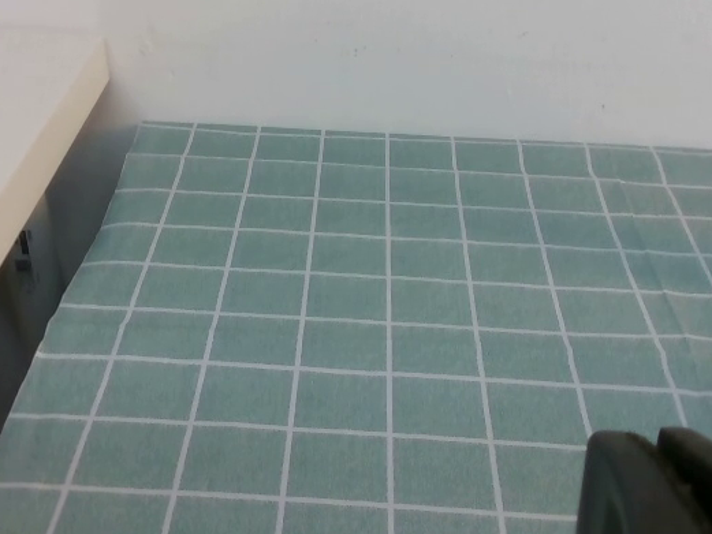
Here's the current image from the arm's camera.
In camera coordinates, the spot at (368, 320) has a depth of 46.0 cm.
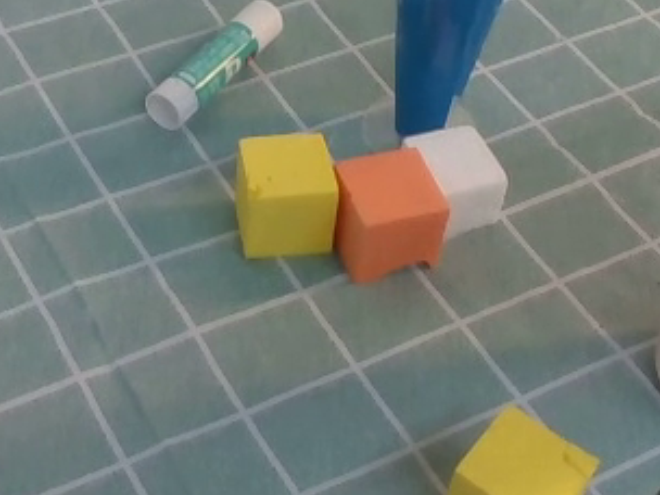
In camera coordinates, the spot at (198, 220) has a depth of 54.6 cm.
